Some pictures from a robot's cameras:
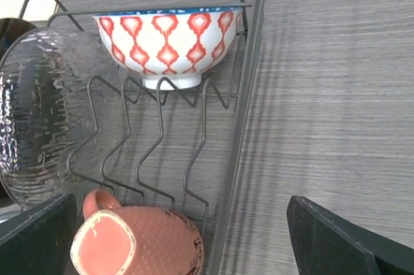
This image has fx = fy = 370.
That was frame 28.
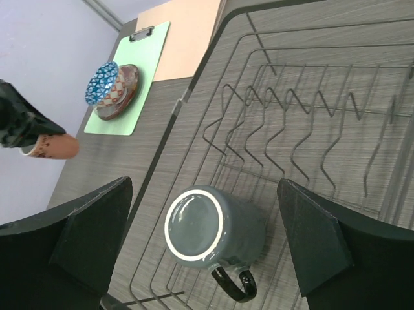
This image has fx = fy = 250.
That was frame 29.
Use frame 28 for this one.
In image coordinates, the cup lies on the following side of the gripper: left.
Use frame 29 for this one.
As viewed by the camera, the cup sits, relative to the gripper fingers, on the left.
